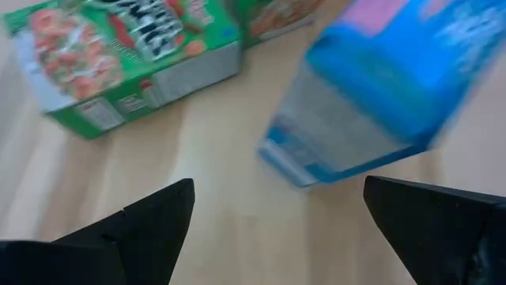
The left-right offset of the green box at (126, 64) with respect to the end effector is 8.6 centimeters left.
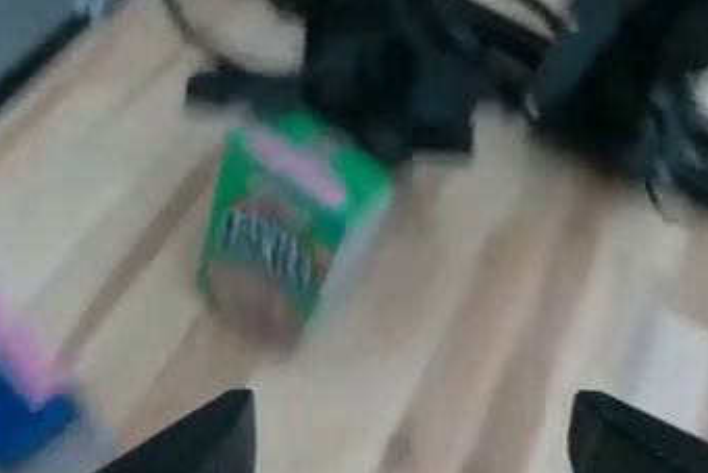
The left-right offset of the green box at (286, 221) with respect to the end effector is 4.2 centimeters left.
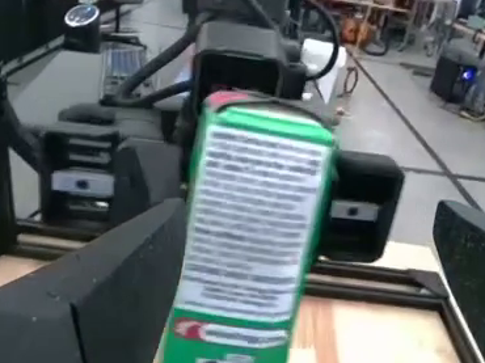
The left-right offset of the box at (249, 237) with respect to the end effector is 1.7 centimeters left.
